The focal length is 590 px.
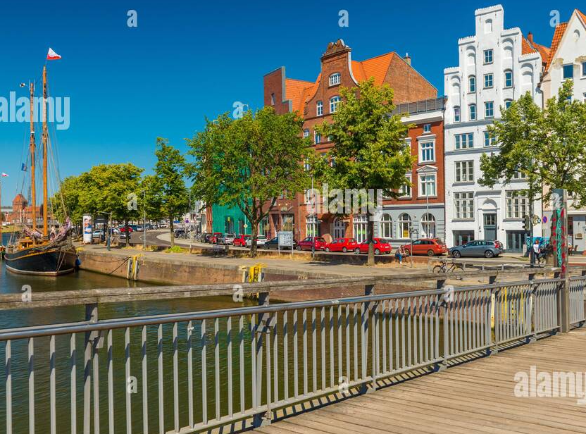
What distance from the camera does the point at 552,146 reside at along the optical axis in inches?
1299

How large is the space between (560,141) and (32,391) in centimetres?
3417

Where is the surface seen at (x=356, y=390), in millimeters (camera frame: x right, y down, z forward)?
(722, 1983, 6687)

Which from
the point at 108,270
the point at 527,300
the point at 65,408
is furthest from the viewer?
the point at 108,270

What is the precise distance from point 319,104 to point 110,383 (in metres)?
56.2

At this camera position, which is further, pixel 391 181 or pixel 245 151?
pixel 245 151

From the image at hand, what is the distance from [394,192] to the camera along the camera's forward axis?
1451 inches

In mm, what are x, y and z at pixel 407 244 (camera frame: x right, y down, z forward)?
(9358, 2205, 47758)

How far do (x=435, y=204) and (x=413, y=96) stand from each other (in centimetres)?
1432

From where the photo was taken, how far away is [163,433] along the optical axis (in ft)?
14.8

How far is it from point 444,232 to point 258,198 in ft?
53.0

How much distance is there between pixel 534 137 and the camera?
111 ft

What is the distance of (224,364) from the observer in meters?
15.6

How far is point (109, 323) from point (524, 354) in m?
6.34

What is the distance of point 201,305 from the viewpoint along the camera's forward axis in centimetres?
3100

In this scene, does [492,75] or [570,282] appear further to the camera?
[492,75]

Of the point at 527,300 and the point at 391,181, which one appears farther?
the point at 391,181

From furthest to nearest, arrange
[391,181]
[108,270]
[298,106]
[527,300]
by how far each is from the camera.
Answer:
[298,106] > [108,270] > [391,181] > [527,300]

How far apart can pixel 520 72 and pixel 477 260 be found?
16722 millimetres

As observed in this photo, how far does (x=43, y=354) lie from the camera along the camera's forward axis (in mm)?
20195

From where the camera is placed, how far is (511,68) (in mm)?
45794

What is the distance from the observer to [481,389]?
21.1 feet

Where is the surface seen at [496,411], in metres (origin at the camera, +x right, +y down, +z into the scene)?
(1.96, 1.88, 5.54)
